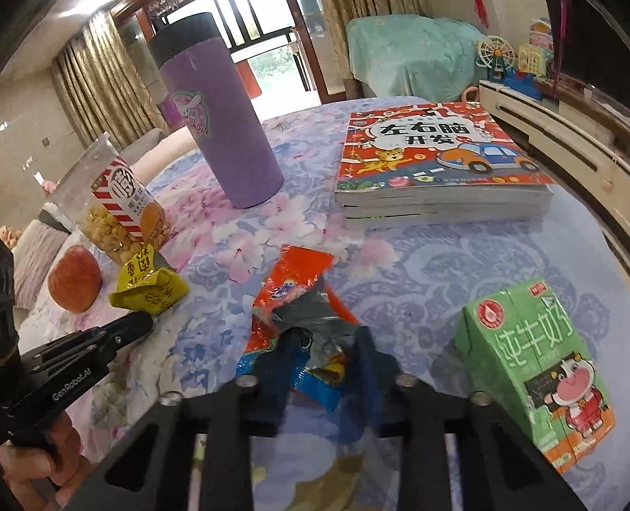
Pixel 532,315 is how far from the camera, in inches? 2.9 inches
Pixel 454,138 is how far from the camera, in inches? 7.0 inches
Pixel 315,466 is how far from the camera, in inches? 3.2 inches
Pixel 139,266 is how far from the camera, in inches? 6.5 inches
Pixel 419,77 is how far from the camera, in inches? 44.4 inches
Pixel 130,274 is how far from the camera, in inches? 6.4 inches
